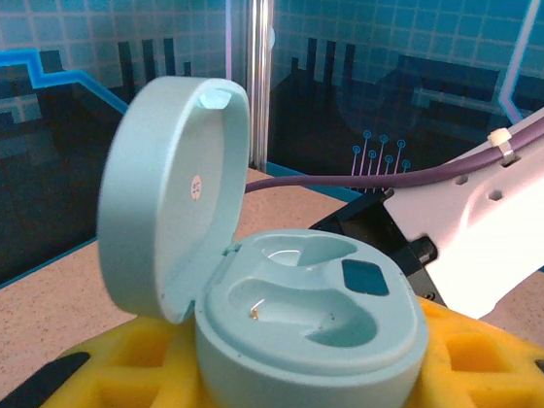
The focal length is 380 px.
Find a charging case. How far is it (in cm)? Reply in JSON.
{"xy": [310, 322], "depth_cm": 6.5}
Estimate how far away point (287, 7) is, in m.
0.769
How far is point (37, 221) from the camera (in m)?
0.546
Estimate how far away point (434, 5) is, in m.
0.628
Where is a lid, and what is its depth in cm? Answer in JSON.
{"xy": [144, 258], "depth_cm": 5.2}
